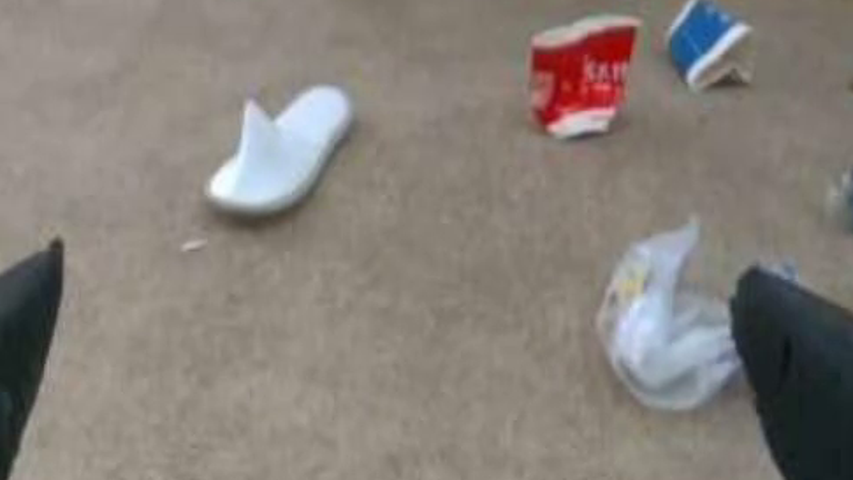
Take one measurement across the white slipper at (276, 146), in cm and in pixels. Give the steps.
True size ≈ 9.5 cm
Edges: (241, 130), (322, 169)
Apparent size = √((322 - 241)² + (169 - 130)²) = 90 px
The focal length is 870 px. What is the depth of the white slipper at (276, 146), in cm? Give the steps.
Depth = focal length · true size / apparent size = 870 · 9.5 / 90 = 91.8 cm
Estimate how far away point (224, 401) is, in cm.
72.8
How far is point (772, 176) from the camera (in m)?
1.01
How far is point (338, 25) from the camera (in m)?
1.32
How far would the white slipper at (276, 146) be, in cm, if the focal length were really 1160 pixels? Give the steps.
Depth = focal length · true size / apparent size = 1160 · 9.5 / 90 = 122.4 cm
